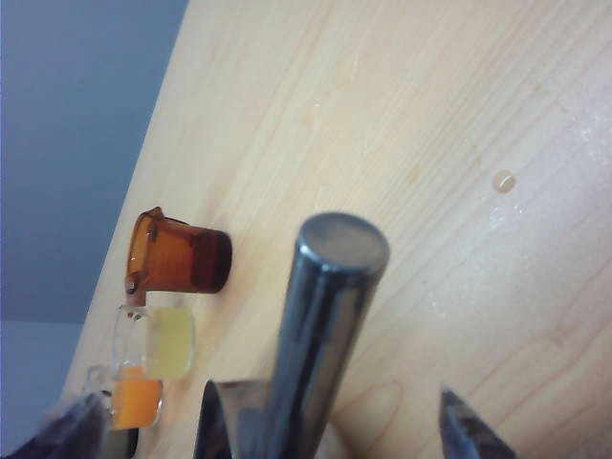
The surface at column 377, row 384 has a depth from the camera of 18 centimetres.
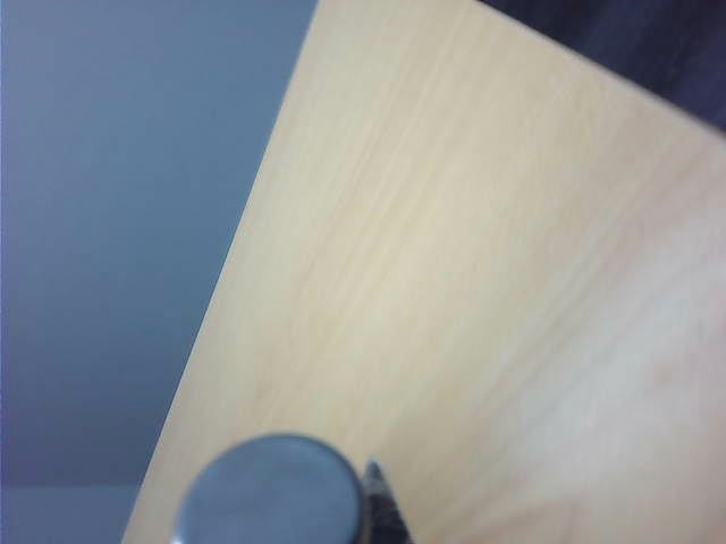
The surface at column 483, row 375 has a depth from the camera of 18 centimetres.
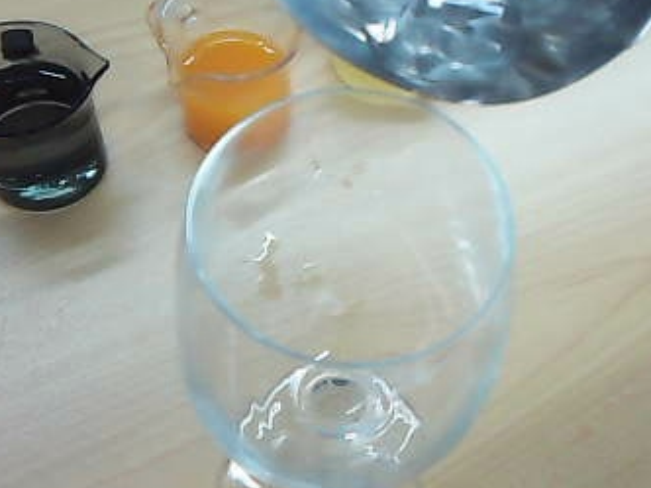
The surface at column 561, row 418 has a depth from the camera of 36 centimetres.
